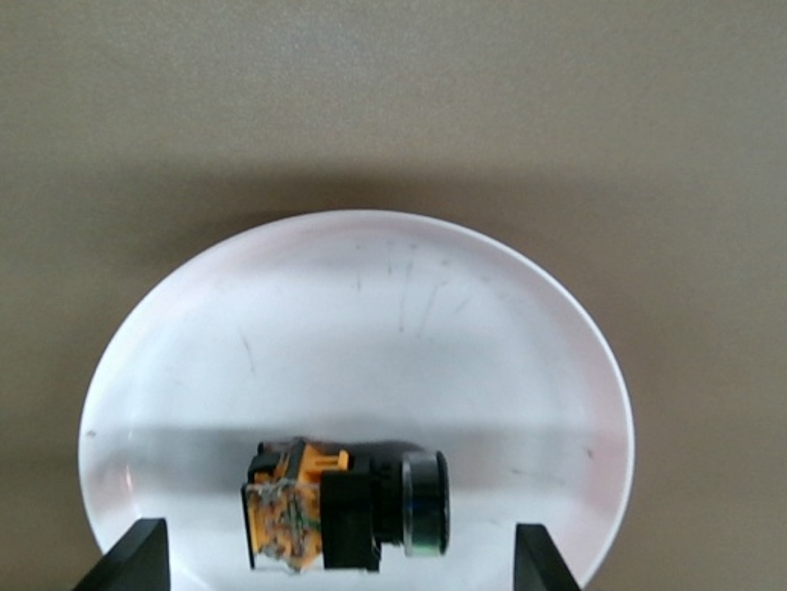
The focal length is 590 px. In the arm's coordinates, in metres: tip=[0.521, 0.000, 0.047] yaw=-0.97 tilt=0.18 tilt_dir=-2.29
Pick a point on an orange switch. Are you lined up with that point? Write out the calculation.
Orange switch: pixel (347, 504)
Going straight down, the gripper lands at: (347, 482)
Offset right in the image: about 0.000 m
Offset up in the image: about -0.006 m
Image right, in the arm's axes = (cos(yaw), sin(yaw)) = (cos(-0.97), sin(-0.97)) = (0.565, -0.825)
Image up, in the arm's axes = (-sin(yaw), cos(yaw)) = (0.825, 0.565)
Move = offset right * image right + offset up * image up = 0.000 * (0.565, -0.825) + (-0.006) * (0.825, 0.565) = (-0.005, -0.003) m
New position = tip + move = (0.521, 0.000) + (-0.005, -0.003) = (0.516, -0.003) m
Length of the move = sqrt((-0.005)^2 + (-0.003)^2) = 0.006 m
Lined up (within 0.02 m)? 0.006 < 0.02, so yes
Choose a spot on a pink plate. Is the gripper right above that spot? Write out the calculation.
Pink plate: pixel (353, 322)
Going straight down, the gripper lands at: (347, 482)
Offset right in the image: about 0.003 m
Offset up in the image: about 0.048 m
Image right, in the arm's axes = (cos(yaw), sin(yaw)) = (cos(-0.97), sin(-0.97)) = (0.565, -0.825)
Image up, in the arm's axes = (-sin(yaw), cos(yaw)) = (0.825, 0.565)
Move = offset right * image right + offset up * image up = 0.003 * (0.565, -0.825) + 0.048 * (0.825, 0.565) = (0.041, 0.025) m
New position = tip + move = (0.521, 0.000) + (0.041, 0.025) = (0.562, 0.025) m
Length of the move = sqrt(0.041^2 + 0.025^2) = 0.048 m
Lined up (within 0.02 m)? 0.048 >= 0.02, so no
